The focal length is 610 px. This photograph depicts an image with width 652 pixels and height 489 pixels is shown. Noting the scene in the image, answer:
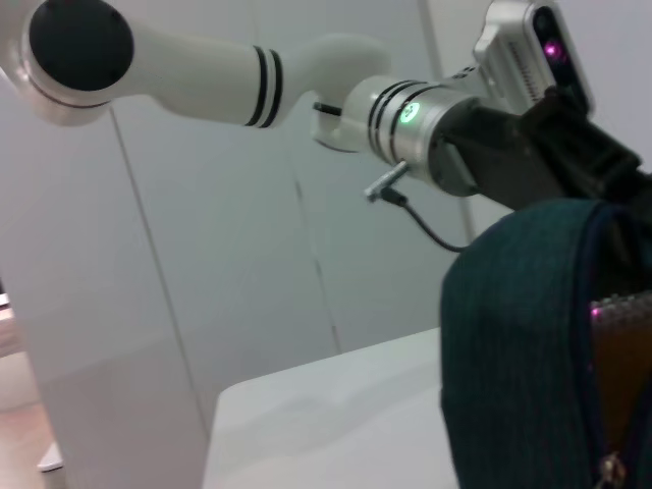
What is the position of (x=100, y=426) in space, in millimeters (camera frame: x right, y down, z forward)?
(-568, 439, 1520)

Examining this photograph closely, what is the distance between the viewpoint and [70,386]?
1507 mm

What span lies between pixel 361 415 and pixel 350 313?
92.5 cm

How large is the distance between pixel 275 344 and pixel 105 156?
594 millimetres

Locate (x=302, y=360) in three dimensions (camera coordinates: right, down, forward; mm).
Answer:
(-75, 274, 1485)

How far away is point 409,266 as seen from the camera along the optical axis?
145.5cm

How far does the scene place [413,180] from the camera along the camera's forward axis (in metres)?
1.414

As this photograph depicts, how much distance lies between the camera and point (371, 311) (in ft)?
4.837

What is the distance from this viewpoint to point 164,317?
1480 mm

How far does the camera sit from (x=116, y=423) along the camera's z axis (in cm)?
151.7

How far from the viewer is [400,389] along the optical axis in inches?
23.19

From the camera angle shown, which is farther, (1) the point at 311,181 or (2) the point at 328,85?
(1) the point at 311,181

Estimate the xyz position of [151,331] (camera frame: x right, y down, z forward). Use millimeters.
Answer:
(-435, 204, 1484)

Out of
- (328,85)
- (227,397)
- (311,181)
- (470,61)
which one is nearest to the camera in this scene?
(328,85)

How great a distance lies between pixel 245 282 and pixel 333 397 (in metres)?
0.892

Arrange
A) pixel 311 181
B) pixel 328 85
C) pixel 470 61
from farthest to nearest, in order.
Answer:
pixel 311 181, pixel 470 61, pixel 328 85

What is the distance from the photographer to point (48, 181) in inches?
57.10

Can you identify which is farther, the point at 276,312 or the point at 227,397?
the point at 276,312

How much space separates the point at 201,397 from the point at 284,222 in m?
0.471

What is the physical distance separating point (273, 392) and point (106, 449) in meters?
1.060

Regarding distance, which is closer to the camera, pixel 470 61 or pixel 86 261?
pixel 470 61

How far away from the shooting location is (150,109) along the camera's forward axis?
55.96 inches

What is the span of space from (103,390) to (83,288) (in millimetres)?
253
